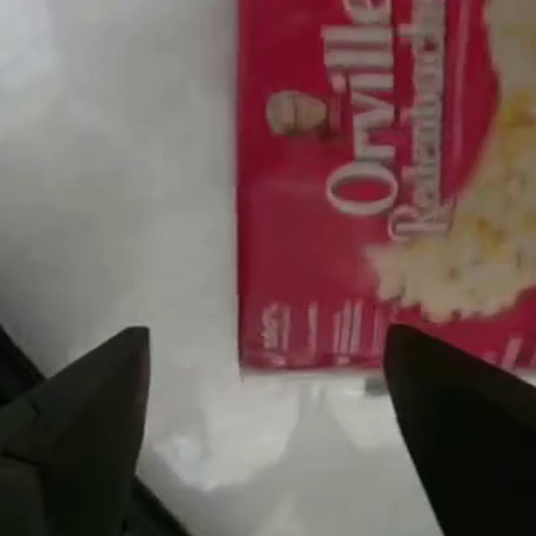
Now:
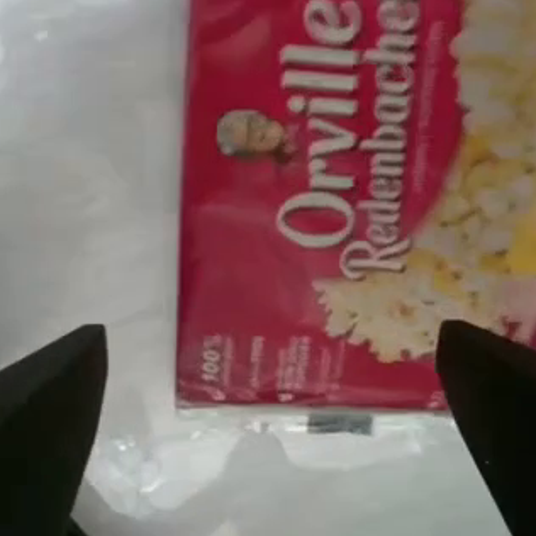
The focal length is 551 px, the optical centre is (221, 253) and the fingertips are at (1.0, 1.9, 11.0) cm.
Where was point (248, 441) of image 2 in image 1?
[307, 410]
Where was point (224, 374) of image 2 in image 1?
[284, 340]
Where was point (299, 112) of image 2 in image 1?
[341, 89]
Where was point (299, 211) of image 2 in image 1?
[346, 182]
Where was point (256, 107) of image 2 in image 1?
[301, 87]
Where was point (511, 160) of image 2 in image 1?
out of view
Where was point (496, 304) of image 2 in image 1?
out of view
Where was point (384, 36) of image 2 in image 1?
[416, 11]
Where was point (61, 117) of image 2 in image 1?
[118, 105]
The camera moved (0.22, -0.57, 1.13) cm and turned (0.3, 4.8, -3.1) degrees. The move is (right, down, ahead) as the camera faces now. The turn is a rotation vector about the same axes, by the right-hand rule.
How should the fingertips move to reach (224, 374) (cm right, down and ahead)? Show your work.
In image 1: (284, 340)
Lens distortion: small
Corrected for the turn = (284, 340) rotated by (-0.3, -4.8, 3.1) degrees = (233, 344)
Disparity in y = 344 - 374 = -30 px
Pixels from centre = 344 - 253 = 91 px
Depth = (focal length × move down - pixels from centre × move ahead) / disparity = (551 × (-0.57) - 91 × 1.13) / (-30) = (-314.07 - 102.83) / (-30) = -416.9 / (-30) = 13.9 cm
Right of the camera = (x - centre x) × depth / focal length = (224 - 221) × 13.9 / 551 = 0.1 cm
Down from the camera = (y - centre y) × depth / focal length = (374 - 253) × 13.9 / 551 = 3.1 cm
From the fingertips = (right, down, depth) - fingertips = (0.1, 3.1, 13.9) - (1.0, 1.9, 11.0) = (-0.9, 1.2, 2.9) cm
Between the fingers? no
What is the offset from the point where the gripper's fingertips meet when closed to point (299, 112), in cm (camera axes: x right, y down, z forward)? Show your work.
In image 1: (341, 89)
Lens distortion: small, but there's too little parallax to triangulate reliably
Estimated depth ≈ 10.6 cm
Right of the camera = (x - centre x) × depth / focal length = (299 - 221) × 10.6 / 551 = 1.5 cm
Down from the camera = (y - centre y) × depth / focal length = (112 - 253) × 10.6 / 551 = -2.7 cm
From the fingertips = (right, down, depth) - fingertips = (1.5, -2.7, 10.6) - (1.0, 1.9, 11.0) = (0.5, -4.6, -0.4) cm
Between the fingers? no
